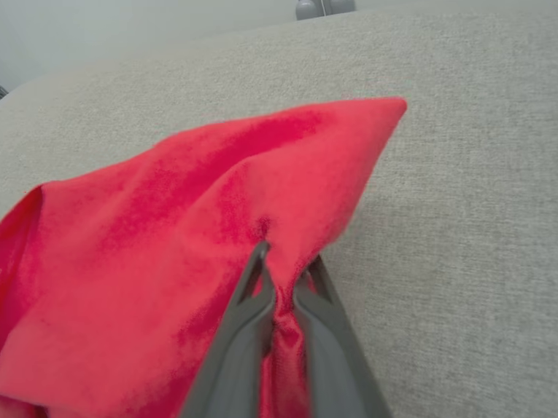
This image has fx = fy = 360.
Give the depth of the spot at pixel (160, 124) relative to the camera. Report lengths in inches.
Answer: 12.5 inches.
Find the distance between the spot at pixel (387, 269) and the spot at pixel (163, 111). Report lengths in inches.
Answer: 9.9 inches.
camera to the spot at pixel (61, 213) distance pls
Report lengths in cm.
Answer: 17.7 centimetres.
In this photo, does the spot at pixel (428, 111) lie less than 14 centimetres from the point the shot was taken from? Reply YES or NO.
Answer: NO.
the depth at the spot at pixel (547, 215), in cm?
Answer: 16.8 centimetres.
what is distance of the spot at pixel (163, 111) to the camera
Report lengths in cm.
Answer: 33.2 centimetres.
